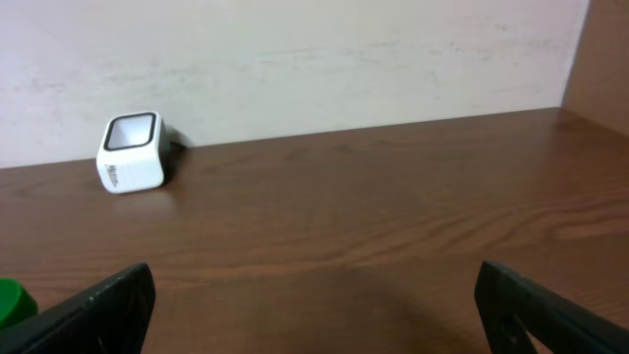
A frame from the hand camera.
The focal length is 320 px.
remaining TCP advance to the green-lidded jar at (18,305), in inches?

4.1in

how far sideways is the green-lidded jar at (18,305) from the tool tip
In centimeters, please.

22.3cm left

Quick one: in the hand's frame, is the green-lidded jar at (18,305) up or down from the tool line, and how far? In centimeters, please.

11.8cm down

